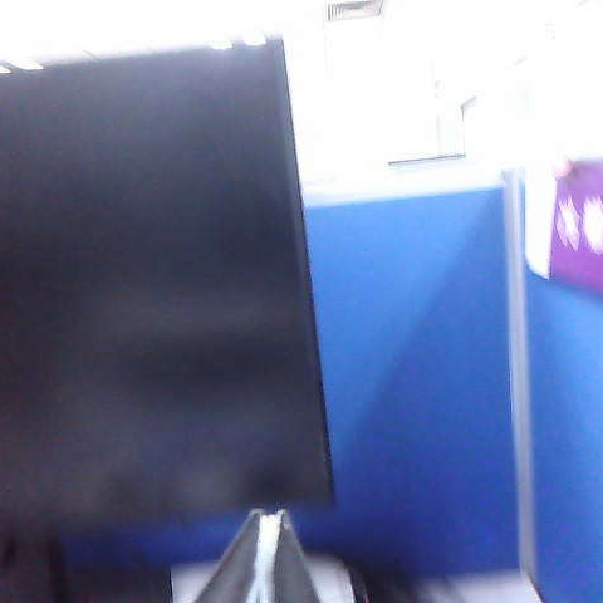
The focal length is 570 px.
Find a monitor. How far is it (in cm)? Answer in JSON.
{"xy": [114, 288], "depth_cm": 44.8}
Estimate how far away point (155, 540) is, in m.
0.63
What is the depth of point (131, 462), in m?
0.47
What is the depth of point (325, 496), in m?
0.47
